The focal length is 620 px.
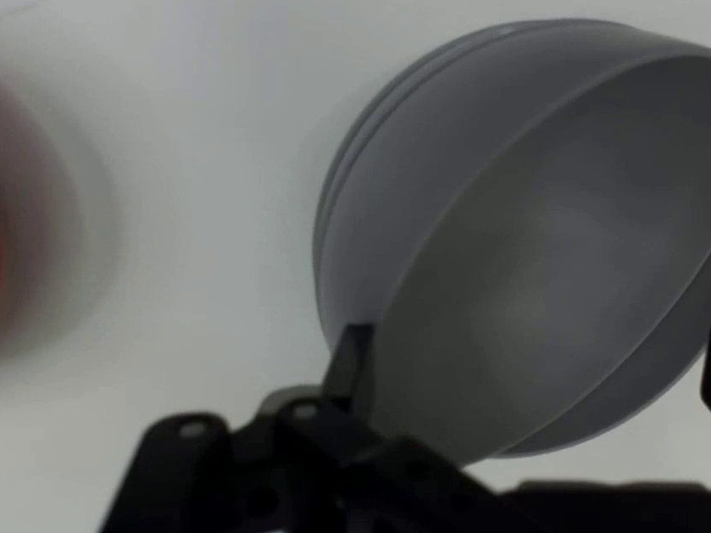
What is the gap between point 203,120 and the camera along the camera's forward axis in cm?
28.2

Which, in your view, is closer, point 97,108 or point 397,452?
point 397,452

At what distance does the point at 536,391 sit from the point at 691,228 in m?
0.090

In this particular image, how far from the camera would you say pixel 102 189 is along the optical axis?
0.942ft

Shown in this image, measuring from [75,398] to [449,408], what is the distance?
0.184m

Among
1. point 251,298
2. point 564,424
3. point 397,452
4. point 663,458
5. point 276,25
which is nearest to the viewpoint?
point 397,452

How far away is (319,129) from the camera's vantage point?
287 mm

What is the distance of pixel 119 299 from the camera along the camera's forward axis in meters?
0.303

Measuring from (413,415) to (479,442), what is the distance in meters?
0.031

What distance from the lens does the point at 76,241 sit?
293mm

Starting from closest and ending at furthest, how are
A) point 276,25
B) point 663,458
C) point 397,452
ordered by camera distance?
point 397,452
point 276,25
point 663,458

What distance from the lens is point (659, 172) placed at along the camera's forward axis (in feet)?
0.744

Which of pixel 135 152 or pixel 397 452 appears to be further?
pixel 135 152

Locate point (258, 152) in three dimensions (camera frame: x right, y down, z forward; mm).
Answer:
(-43, -52, 288)

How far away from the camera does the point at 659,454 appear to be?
36.6 centimetres

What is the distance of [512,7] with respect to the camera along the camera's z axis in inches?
10.96

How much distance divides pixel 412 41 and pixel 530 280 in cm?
11.9

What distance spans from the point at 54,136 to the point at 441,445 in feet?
0.676

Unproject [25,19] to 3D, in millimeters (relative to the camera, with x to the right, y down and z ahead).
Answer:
(-130, -98, 266)

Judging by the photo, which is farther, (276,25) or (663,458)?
(663,458)

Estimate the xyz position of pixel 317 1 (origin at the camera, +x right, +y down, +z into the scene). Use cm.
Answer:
(-1.6, -11.4, 27.2)

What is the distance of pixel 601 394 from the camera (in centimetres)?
25.2

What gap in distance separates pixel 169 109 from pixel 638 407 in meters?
0.234
